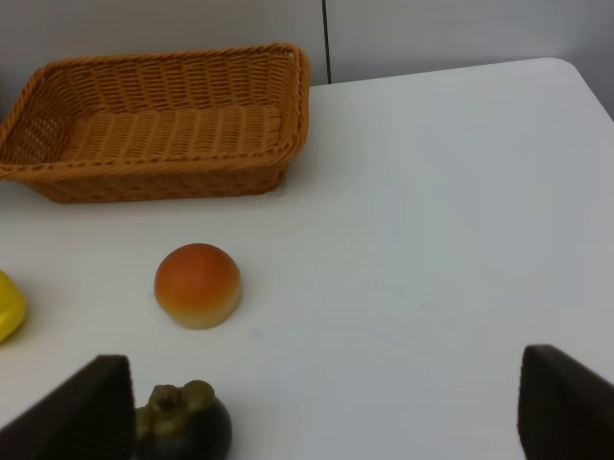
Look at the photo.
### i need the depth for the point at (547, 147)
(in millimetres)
569 millimetres

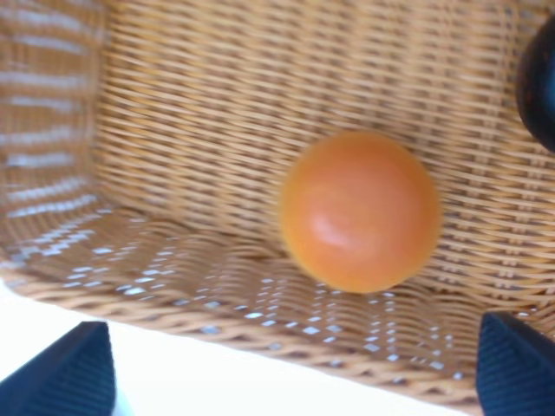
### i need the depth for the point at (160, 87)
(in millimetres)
270 millimetres

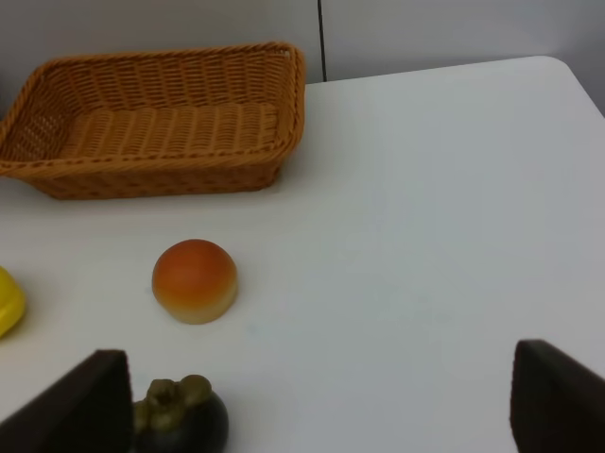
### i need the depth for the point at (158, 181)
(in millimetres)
539 millimetres

